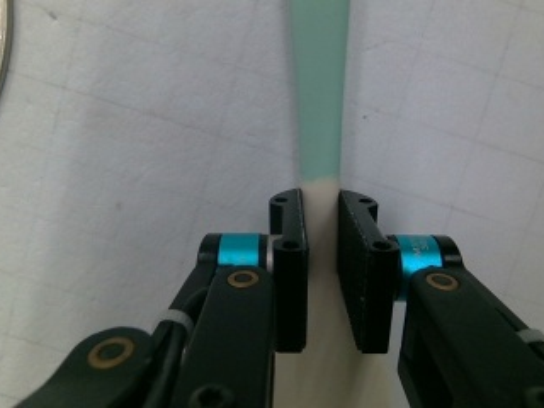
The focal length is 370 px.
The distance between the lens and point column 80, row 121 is 11 cm.
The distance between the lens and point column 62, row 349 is 12 cm.
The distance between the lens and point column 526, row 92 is 10 cm.
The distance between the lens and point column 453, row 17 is 10 cm.
